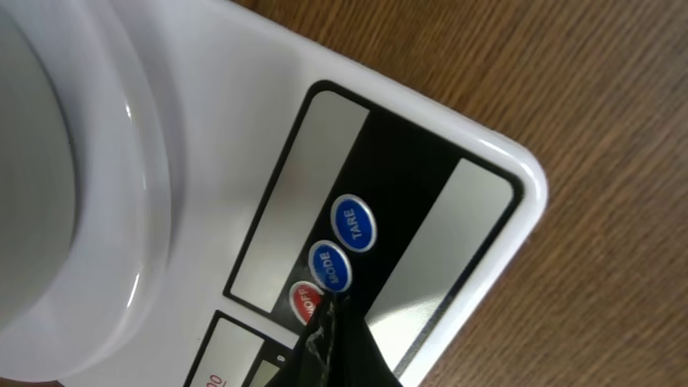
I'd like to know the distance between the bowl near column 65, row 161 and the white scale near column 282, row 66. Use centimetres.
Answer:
5.5
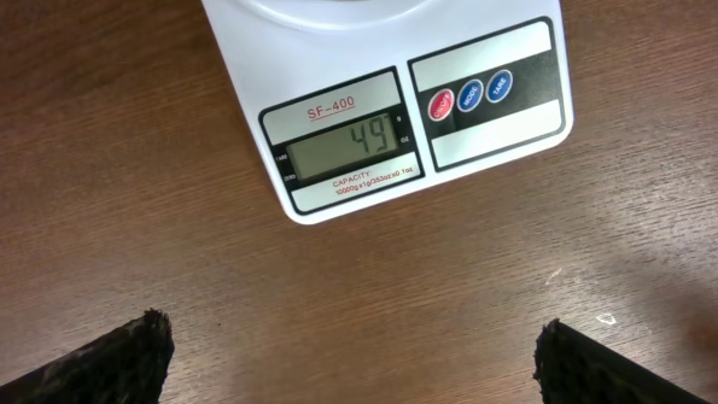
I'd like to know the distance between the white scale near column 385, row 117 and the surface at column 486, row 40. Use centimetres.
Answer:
5.8
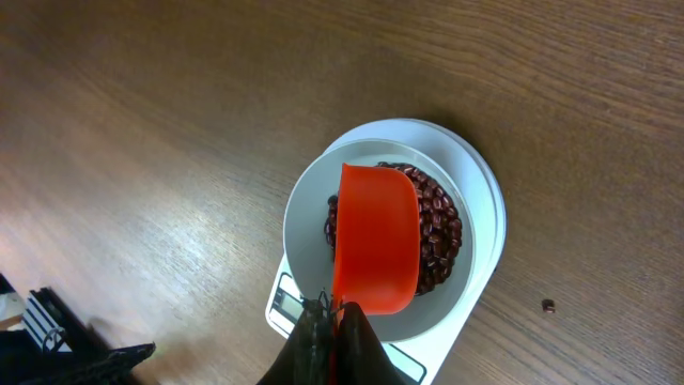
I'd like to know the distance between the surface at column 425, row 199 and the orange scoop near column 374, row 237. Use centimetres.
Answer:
12.3
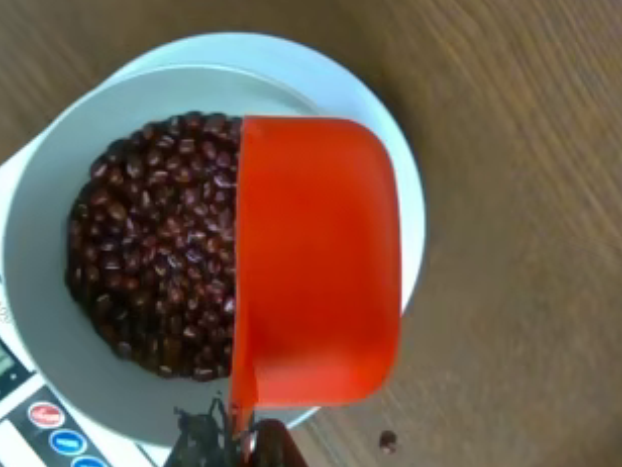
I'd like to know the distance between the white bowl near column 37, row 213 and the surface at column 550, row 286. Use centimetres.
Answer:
22.0
